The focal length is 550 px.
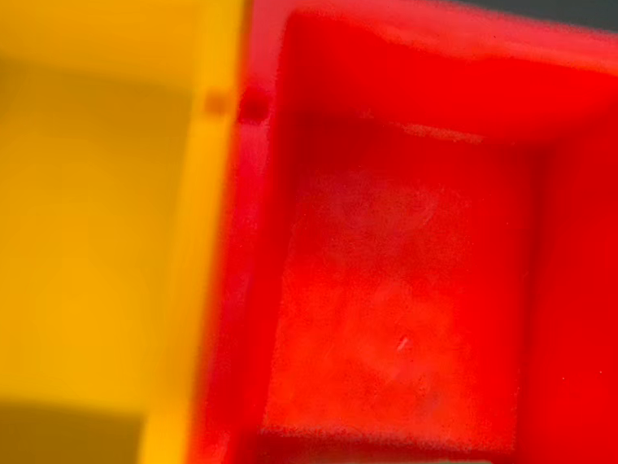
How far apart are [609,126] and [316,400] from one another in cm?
13.6

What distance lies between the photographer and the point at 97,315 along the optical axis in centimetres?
21.3

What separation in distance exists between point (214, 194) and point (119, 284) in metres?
0.094

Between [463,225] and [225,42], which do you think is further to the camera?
[463,225]

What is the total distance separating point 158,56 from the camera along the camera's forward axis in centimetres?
18.2

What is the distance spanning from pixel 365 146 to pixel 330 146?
0.044 feet

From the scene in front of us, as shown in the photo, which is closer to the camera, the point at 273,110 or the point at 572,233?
the point at 273,110

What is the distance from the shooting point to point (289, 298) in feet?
0.682

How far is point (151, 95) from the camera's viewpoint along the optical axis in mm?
213

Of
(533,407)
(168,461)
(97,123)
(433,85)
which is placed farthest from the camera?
(97,123)

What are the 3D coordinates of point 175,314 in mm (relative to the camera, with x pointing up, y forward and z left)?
(-17, 134, 29)

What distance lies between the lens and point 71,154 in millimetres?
215

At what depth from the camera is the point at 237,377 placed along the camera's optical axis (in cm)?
14.0

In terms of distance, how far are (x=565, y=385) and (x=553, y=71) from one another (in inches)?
3.72

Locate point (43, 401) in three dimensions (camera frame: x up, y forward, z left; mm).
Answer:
(-55, 213, 91)

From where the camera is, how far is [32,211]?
0.215 meters

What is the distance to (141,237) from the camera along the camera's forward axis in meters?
0.214

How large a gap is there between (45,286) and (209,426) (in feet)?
0.358

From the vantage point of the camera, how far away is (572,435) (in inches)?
6.32

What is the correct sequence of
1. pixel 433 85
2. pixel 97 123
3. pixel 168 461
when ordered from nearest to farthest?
1. pixel 168 461
2. pixel 433 85
3. pixel 97 123

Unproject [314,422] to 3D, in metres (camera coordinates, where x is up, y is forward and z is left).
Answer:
(-0.065, 0.206, -0.004)

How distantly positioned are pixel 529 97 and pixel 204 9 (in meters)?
0.099

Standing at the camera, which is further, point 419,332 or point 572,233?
point 419,332
